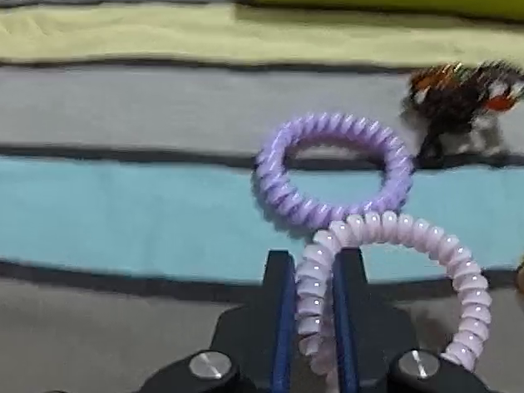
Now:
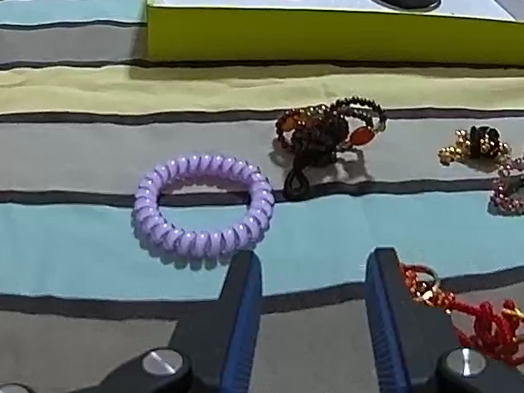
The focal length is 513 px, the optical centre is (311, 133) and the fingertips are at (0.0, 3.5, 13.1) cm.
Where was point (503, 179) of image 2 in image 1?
out of view
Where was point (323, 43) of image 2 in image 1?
out of view
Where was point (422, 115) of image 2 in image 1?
out of view
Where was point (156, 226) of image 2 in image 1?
[285, 197]
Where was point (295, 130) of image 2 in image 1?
[430, 91]
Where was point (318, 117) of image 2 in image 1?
[462, 79]
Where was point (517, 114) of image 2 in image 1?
out of view
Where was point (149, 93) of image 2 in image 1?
[261, 39]
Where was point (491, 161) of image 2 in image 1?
out of view
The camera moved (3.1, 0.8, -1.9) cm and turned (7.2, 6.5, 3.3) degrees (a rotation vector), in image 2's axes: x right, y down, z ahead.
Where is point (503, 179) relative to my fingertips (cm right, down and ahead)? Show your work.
In image 1: out of view, so can't triangulate
Estimated depth ≈ 21.5 cm
Right of the camera ≈ 8.5 cm
Down from the camera ≈ 2.1 cm
Offset = (right, down, depth) - fingertips = (8.5, 2.1, 21.5) - (0.0, 3.5, 13.1) = (8.5, -1.4, 8.4) cm
If I closed now, would that point be between the fingertips? no
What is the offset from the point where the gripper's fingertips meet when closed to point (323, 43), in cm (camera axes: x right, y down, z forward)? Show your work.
In image 1: out of view, so can't triangulate
Estimated depth ≈ 28.5 cm
Right of the camera = (x - centre x) × depth / focal length = (323 - 311) × 28.5 / 513 = 0.7 cm
Down from the camera = (y - centre y) × depth / focal length = (43 - 133) × 28.5 / 513 = -5.0 cm
Offset = (right, down, depth) - fingertips = (0.7, -5.0, 28.5) - (0.0, 3.5, 13.1) = (0.7, -8.5, 15.4) cm
If I closed now, would that point be between the fingertips? no
